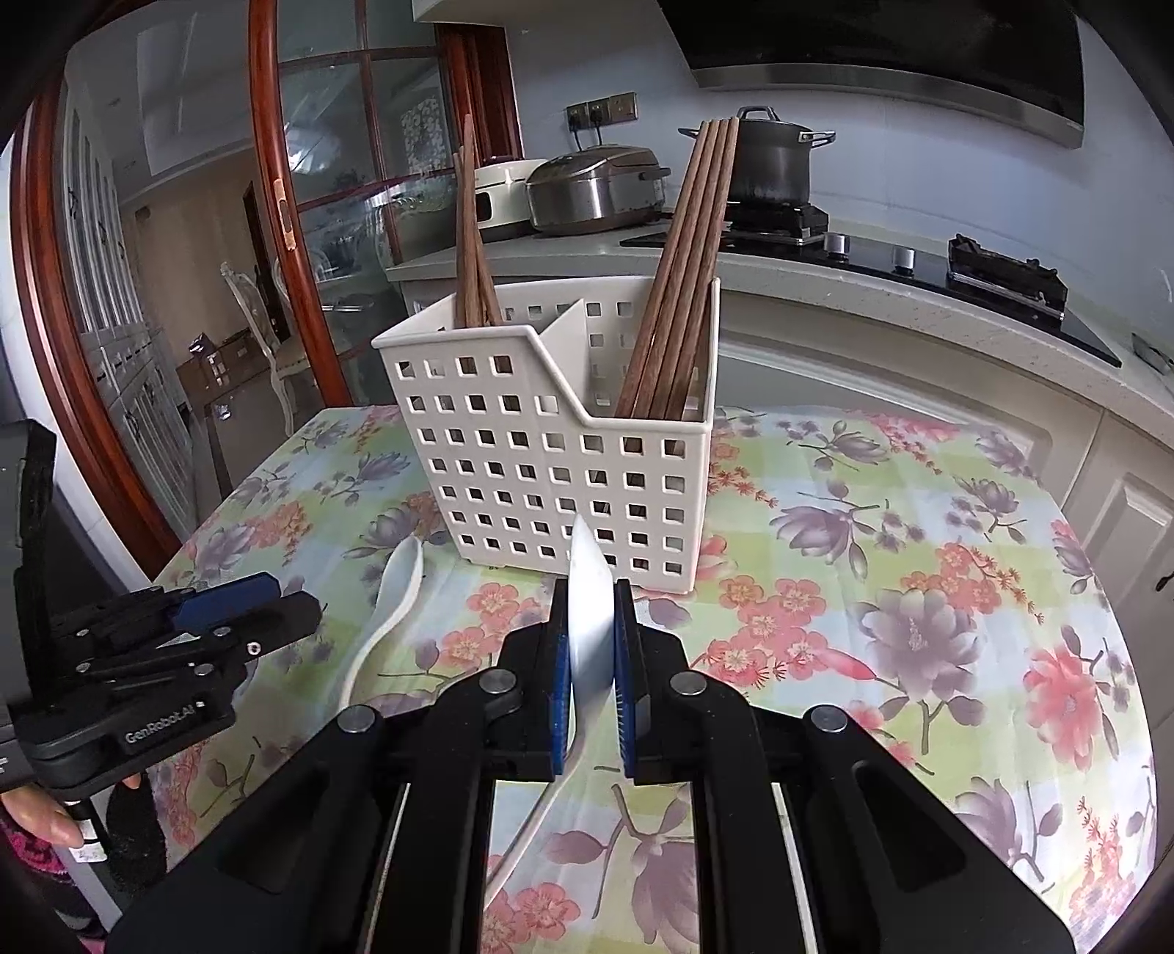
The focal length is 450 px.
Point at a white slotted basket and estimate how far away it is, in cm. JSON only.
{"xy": [519, 445], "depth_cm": 20.0}
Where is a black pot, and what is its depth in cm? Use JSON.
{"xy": [772, 160], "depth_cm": 56.5}
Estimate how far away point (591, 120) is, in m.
1.02
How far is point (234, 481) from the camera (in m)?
1.93
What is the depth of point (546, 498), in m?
0.21
